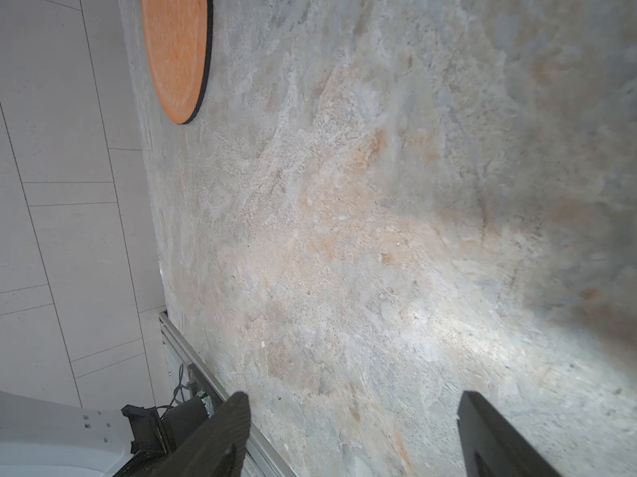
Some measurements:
how much to move the arm left or right and up or down so it lines up with the orange coaster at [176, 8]
Give it in mm. 198mm left and 170mm up, then it's aligned.
How far away along the pointing direction is the orange coaster from the gripper fingertips (mm)? Approximately 312mm.
